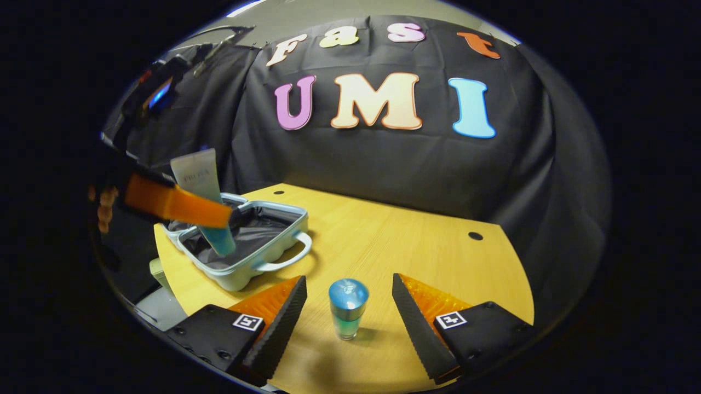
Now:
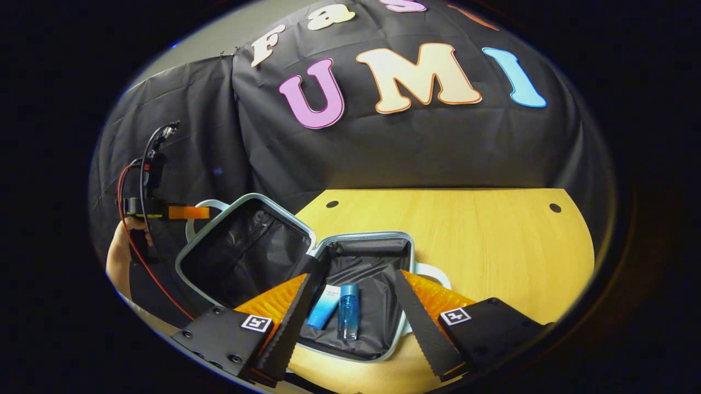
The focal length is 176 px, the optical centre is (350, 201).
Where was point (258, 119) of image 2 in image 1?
[252, 110]
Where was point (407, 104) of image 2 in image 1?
[354, 123]
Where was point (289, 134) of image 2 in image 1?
[268, 129]
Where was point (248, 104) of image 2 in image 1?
[250, 96]
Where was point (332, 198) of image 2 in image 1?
[282, 189]
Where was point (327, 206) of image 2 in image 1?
[274, 192]
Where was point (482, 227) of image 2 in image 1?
[378, 230]
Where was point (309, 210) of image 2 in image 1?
[258, 192]
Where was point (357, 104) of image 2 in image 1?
[321, 116]
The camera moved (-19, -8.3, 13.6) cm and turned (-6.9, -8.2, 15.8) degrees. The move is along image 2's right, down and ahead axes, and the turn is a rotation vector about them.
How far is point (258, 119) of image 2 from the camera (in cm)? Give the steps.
Match in image 1: (252, 110)
Lens distortion: too large to triangulate
Depth ≈ 74.0 cm
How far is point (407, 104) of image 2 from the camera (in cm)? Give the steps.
Match in image 1: (354, 123)
Lens distortion: too large to triangulate
Depth ≈ 49.2 cm
